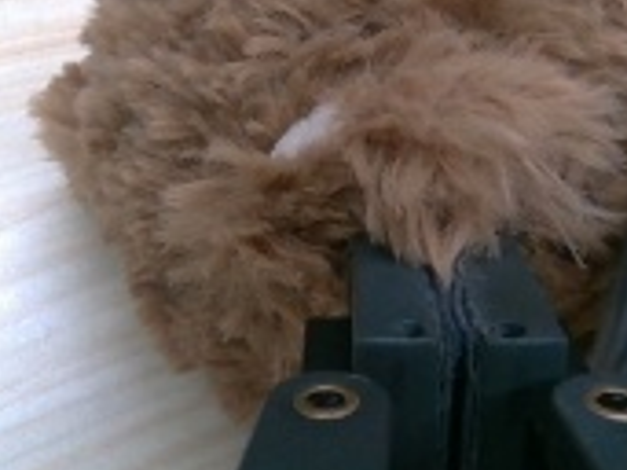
Of the two, the brown fur at (408, 34) and the surface at (89, 402), the one nearest the camera is the brown fur at (408, 34).
Of the two, the surface at (42, 468) and the surface at (346, 20), the one nearest the camera is the surface at (346, 20).
Of the two, the surface at (423, 185) and the surface at (232, 262), the one nearest the camera is the surface at (423, 185).
From the viewpoint of this photo, the surface at (511, 262) is 9.2 cm away.
